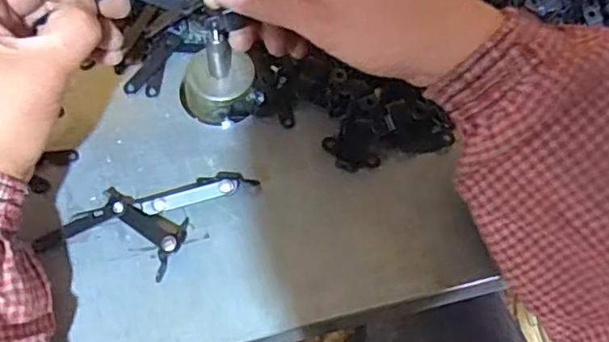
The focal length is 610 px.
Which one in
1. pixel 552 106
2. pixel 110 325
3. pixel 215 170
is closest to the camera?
pixel 552 106

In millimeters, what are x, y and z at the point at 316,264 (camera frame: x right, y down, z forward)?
(6, 50, 326)

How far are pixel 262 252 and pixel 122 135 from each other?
10.8cm

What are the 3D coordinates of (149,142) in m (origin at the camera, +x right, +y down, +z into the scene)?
(-0.090, -0.017, 0.351)

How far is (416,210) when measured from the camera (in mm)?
341

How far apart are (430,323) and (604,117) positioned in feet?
0.977

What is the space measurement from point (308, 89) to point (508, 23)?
133 mm

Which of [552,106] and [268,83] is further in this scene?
[268,83]

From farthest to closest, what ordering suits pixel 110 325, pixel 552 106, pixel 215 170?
1. pixel 215 170
2. pixel 110 325
3. pixel 552 106

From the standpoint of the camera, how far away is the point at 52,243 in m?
0.317

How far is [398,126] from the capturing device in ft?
1.165

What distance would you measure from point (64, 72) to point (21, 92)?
0.021 m

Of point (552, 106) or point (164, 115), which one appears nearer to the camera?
point (552, 106)

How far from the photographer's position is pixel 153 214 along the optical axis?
32.4 centimetres

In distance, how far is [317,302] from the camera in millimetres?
315

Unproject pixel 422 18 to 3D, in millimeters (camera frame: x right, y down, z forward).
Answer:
(53, -69, 278)

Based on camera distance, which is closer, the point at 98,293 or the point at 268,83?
the point at 98,293

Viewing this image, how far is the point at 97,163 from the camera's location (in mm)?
343

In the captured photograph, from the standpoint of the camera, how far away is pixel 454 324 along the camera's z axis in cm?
51.2

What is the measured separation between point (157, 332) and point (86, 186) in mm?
92

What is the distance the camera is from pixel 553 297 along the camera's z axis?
293 millimetres

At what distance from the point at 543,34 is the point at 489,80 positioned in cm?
3.1

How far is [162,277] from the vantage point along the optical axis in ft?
1.022
